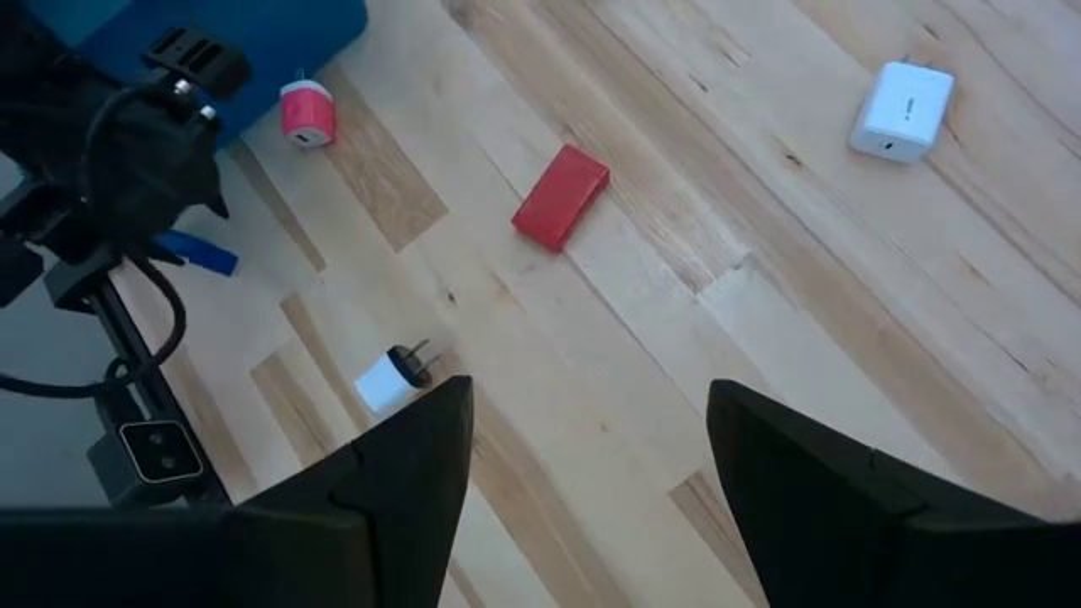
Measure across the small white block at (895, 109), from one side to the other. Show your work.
Physical size ≈ 4.1 cm
Edge pixels: (867, 98), (939, 126)
Apparent size = √((939 - 867)² + (126 - 98)²) = 77 px
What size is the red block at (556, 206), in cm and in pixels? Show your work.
Physical size ≈ 6.2 cm
Edge pixels: (534, 238), (590, 158)
Apparent size = √((590 - 534)² + (238 - 158)²) = 98 px
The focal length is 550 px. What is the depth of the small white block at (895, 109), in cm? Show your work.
Depth = focal length · physical size / apparent size = 550 · 4.1 / 77 = 29.3 cm
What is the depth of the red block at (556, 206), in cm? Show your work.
Depth = focal length · physical size / apparent size = 550 · 6.2 / 98 = 34.8 cm
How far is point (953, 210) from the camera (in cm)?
32.2
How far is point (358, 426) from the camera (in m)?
0.356
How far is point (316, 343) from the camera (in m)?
0.371
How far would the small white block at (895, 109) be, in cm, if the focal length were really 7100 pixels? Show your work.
Depth = focal length · physical size / apparent size = 7100 · 4.1 / 77 = 378.1 cm
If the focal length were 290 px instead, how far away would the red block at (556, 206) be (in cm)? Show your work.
Depth = focal length · physical size / apparent size = 290 · 6.2 / 98 = 18.3 cm
